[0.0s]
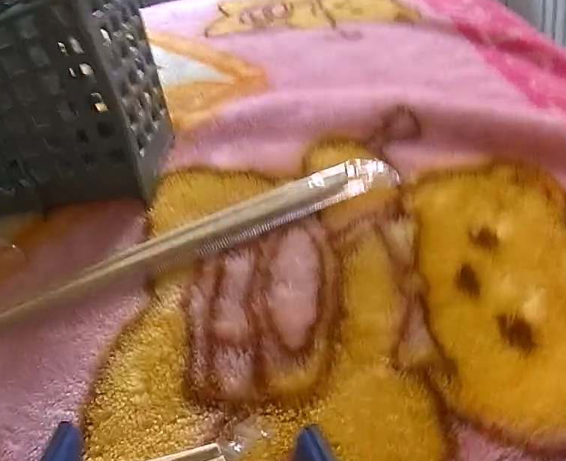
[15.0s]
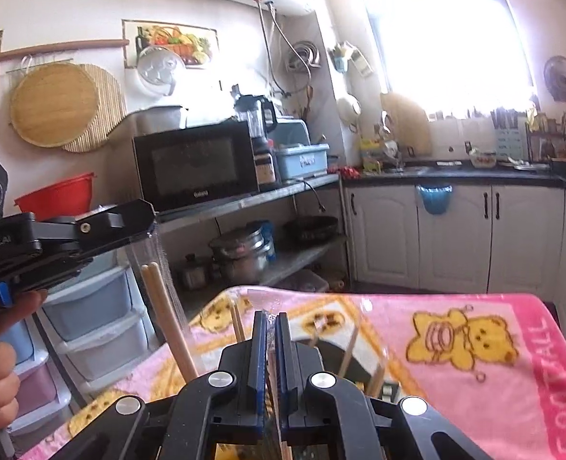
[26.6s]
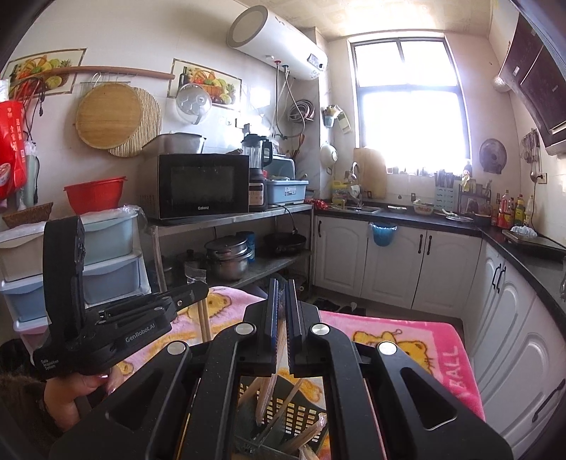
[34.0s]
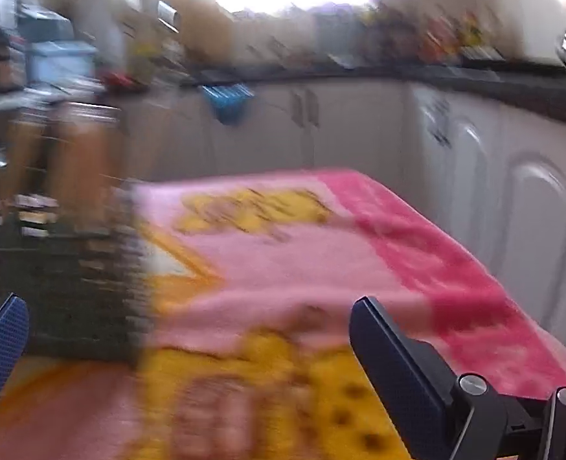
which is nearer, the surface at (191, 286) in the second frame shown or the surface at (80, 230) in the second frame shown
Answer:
the surface at (80, 230) in the second frame shown
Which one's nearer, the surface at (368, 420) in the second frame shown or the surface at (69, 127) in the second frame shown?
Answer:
the surface at (368, 420) in the second frame shown
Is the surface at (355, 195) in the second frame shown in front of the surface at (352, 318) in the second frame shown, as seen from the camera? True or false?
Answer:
false
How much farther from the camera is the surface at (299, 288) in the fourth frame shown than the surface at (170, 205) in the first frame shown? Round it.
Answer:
15cm
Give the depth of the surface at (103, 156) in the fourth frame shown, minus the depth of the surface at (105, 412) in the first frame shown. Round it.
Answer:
6cm
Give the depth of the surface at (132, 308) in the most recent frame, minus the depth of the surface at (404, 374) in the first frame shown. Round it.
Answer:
11cm
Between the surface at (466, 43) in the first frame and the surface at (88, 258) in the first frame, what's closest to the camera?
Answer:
the surface at (88, 258) in the first frame
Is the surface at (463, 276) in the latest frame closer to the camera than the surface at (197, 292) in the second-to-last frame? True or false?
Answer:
false
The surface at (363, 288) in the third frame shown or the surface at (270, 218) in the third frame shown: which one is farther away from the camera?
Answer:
the surface at (270, 218) in the third frame shown
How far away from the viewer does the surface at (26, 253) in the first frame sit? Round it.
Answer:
~19cm
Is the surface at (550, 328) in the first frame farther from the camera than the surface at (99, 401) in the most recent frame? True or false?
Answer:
false
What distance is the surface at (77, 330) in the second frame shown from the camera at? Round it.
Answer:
~68cm
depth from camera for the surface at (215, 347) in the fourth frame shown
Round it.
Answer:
~29cm
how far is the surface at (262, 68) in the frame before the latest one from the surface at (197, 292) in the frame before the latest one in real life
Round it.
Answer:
~192cm
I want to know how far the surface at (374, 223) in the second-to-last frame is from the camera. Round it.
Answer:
~135cm
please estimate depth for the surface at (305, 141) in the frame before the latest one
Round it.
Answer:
~182cm
